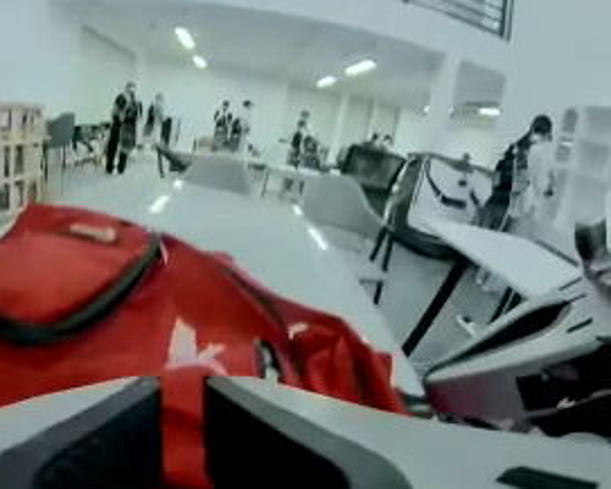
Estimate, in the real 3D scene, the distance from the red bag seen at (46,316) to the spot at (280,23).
approx. 4.524 metres
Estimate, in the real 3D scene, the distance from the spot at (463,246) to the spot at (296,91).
approx. 4.436 metres
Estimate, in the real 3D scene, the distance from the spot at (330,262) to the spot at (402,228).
approx. 3.217 metres
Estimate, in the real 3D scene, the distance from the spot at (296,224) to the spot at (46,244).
approx. 0.786 metres
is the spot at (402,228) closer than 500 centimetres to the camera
yes
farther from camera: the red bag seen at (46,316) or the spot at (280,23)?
the spot at (280,23)
